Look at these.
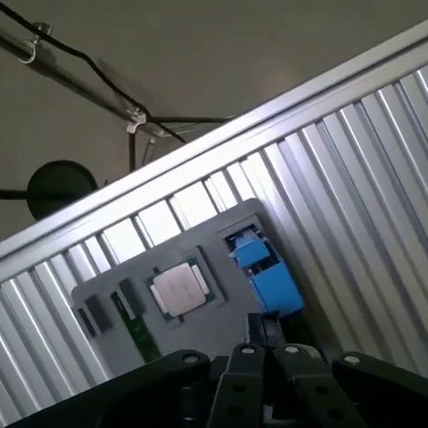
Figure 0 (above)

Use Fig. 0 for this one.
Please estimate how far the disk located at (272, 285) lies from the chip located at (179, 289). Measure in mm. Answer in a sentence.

The distance is about 156 mm.

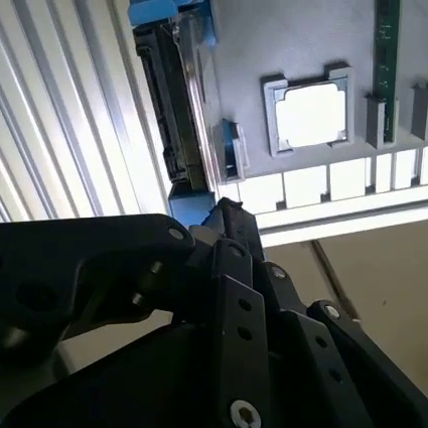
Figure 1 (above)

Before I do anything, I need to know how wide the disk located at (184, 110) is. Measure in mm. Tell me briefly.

About 14 mm.

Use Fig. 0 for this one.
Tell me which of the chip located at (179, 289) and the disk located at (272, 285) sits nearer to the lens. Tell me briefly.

The disk.

